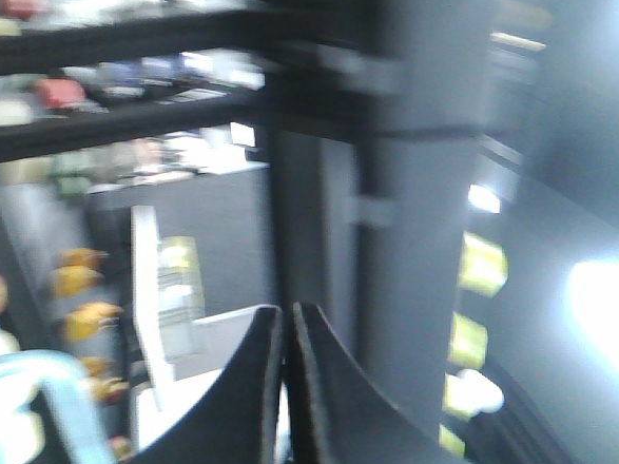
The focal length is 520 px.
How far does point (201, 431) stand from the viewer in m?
0.070

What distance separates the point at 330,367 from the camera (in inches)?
3.40

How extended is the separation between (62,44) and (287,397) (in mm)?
789

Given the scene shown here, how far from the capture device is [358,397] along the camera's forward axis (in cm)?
7.8

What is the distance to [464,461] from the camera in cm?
6.9

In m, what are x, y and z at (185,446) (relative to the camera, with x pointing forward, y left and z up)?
(0.067, 0.016, -0.027)

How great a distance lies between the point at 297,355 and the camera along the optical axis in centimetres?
9.3

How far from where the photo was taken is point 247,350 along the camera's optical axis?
3.62 inches

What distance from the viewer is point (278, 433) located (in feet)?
0.238

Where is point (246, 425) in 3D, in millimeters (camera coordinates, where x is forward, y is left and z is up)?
(71, 8, -26)

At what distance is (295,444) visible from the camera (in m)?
0.084

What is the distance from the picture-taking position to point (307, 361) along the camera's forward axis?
0.088 metres

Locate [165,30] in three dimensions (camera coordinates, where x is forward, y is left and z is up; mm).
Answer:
(773, 218, 306)
